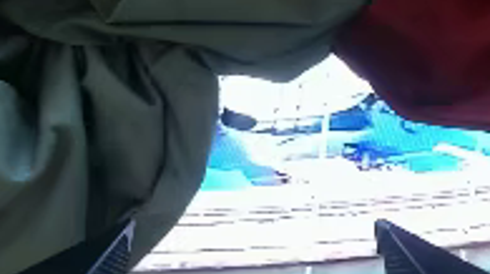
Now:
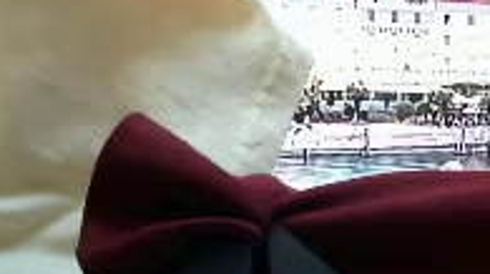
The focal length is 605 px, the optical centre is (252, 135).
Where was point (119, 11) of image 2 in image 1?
out of view
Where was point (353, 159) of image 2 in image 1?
out of view
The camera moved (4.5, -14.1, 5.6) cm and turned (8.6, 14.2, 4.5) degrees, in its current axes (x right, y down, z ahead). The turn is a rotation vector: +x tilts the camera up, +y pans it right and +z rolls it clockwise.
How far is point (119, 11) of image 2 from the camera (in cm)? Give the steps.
Same point in image 1: out of view, so can't triangulate
Depth ~ 22.0 cm
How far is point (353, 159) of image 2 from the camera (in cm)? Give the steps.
Same point in image 1: out of view, so can't triangulate
Depth ~ 28.5 cm
